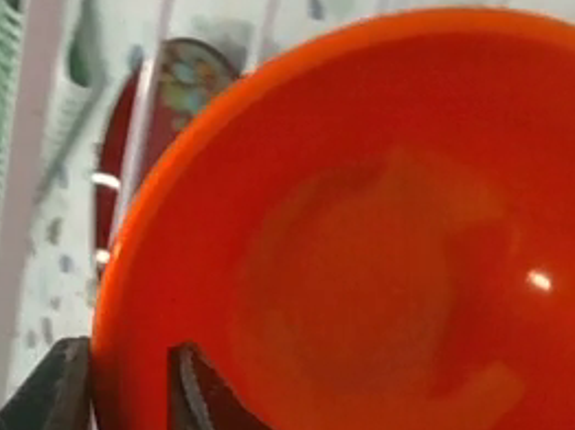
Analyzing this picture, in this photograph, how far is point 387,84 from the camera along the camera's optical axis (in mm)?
144

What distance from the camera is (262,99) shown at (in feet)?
0.428

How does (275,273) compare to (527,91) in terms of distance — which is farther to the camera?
(275,273)

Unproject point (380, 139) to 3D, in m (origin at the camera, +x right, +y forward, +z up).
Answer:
(0.016, 0.158, 0.013)

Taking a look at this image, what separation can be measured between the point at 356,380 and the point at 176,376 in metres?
0.064

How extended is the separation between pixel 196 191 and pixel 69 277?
0.376 m

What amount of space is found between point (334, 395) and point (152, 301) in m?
0.049

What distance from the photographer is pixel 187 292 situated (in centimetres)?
15.3

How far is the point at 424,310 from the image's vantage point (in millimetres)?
176

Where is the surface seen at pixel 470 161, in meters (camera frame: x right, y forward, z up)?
(0.032, 0.162, 0.009)

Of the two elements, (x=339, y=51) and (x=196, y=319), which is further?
(x=196, y=319)

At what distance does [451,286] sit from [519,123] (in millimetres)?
38

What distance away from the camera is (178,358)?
127 mm

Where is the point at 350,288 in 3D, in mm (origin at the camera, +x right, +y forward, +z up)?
(12, 172, -14)

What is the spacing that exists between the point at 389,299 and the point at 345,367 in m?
0.016

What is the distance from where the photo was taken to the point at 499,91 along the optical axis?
0.146m

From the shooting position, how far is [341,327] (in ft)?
0.568

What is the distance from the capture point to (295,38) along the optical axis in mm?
309

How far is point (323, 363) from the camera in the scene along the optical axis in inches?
6.81

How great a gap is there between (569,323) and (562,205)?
0.024 m

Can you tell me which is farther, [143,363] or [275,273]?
[275,273]
